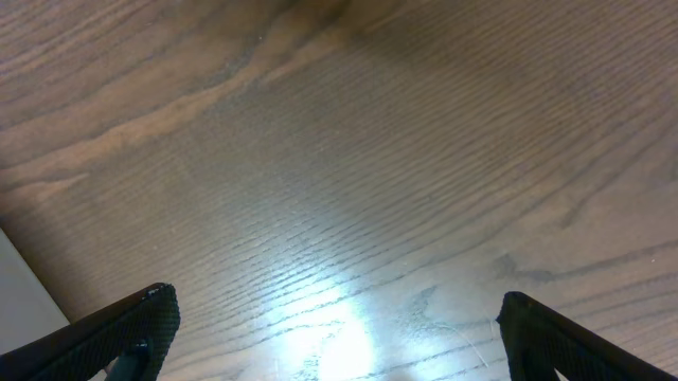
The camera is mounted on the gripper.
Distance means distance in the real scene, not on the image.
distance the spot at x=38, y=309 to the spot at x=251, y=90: 9 inches
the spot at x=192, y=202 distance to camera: 10 inches
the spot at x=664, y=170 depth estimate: 9 inches
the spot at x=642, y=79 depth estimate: 9 inches
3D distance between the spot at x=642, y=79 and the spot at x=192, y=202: 12 inches
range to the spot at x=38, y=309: 10 inches
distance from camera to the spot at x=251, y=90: 9 inches
